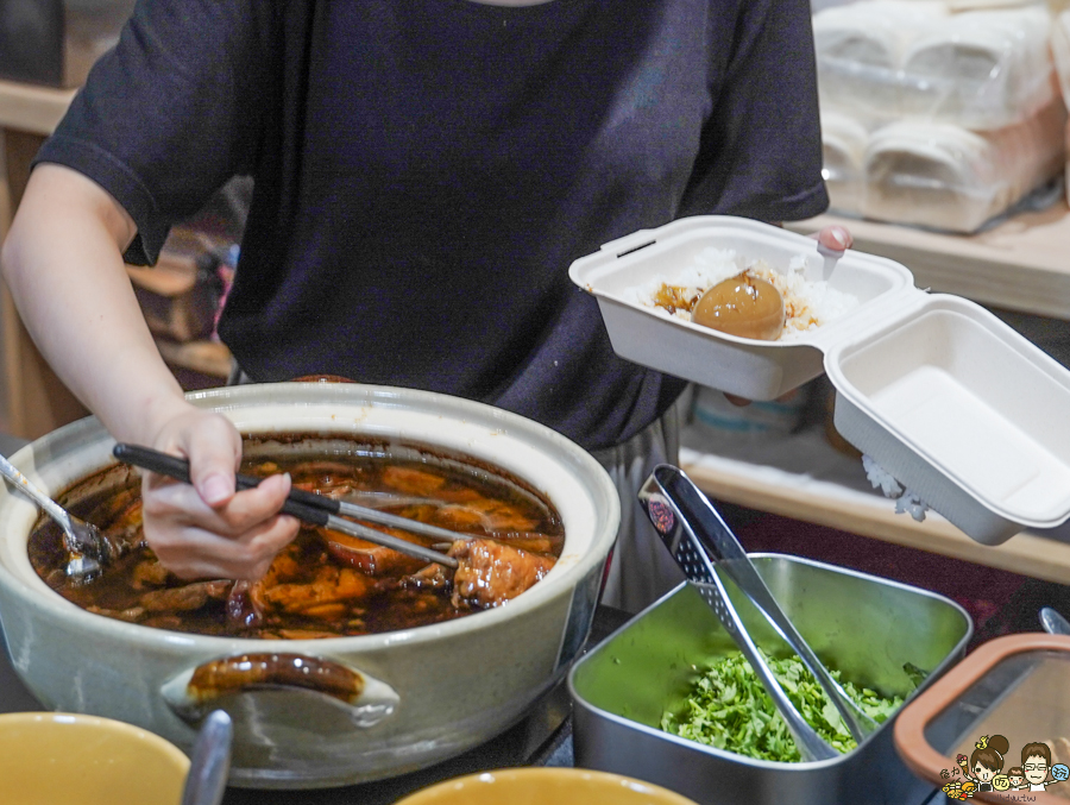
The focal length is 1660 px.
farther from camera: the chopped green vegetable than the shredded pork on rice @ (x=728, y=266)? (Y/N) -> N
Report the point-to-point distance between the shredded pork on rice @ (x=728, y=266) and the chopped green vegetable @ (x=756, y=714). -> around 363 millimetres
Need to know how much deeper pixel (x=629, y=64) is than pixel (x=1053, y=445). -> around 226 millimetres
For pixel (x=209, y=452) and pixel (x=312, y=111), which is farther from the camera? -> pixel (x=312, y=111)
